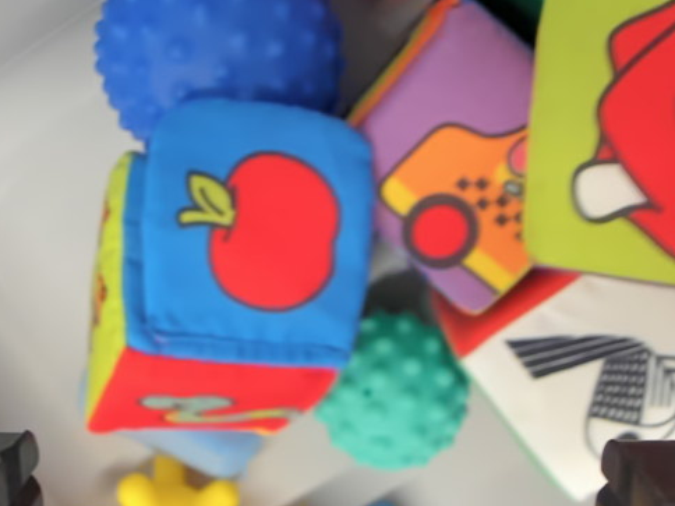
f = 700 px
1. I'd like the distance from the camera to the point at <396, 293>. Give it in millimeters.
Roughly 327 mm.
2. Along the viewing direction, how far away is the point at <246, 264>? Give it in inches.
Roughly 8.5 in from the viewpoint.
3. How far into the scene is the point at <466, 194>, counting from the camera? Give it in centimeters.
Around 23.5 cm.
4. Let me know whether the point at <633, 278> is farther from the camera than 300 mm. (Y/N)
N
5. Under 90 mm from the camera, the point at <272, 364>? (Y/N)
N
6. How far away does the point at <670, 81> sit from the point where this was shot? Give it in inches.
6.4 in.
